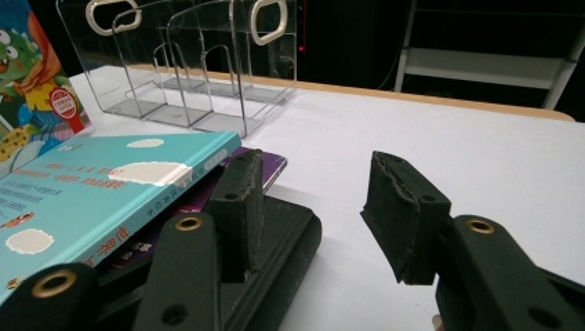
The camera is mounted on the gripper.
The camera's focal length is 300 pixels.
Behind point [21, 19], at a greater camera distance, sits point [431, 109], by 3.6 in.
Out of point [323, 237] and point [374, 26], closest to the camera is point [323, 237].
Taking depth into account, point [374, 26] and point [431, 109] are 51.4 in apart.
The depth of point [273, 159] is 8.6 in.
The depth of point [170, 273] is 2.2 in.
